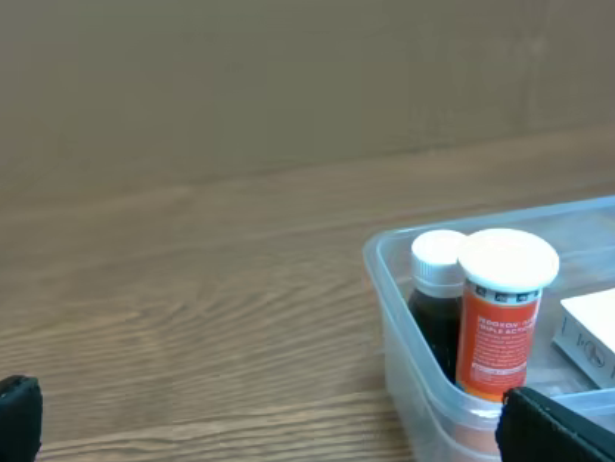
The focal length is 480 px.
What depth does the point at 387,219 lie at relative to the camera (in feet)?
1.603

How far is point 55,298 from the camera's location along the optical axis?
0.411m

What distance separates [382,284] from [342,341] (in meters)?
0.115

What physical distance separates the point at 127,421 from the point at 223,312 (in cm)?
11.3

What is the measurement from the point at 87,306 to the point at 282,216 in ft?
0.696

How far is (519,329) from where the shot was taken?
183 millimetres

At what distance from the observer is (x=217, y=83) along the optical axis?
0.544 meters

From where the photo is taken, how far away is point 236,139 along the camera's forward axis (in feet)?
1.907

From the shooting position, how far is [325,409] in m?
0.293

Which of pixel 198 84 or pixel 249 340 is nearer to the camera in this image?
pixel 249 340

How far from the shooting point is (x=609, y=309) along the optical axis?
0.296 meters

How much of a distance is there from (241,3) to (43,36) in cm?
21.3

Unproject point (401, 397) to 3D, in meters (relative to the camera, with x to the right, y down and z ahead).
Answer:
(0.054, 0.097, 0.282)

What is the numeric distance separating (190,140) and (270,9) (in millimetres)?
174

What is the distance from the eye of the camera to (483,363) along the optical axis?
197 millimetres

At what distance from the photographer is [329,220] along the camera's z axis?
49.5 centimetres

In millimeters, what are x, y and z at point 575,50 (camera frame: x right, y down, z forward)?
(321, -217, 601)

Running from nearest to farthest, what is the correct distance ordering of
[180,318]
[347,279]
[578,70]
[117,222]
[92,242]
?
1. [180,318]
2. [347,279]
3. [92,242]
4. [117,222]
5. [578,70]

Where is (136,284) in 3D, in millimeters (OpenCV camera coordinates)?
(-155, 48, 423)

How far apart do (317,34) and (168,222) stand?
0.267m

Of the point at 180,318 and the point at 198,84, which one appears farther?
the point at 198,84

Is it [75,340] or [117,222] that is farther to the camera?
[117,222]

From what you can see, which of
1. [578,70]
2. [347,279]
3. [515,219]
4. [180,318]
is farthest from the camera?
[578,70]
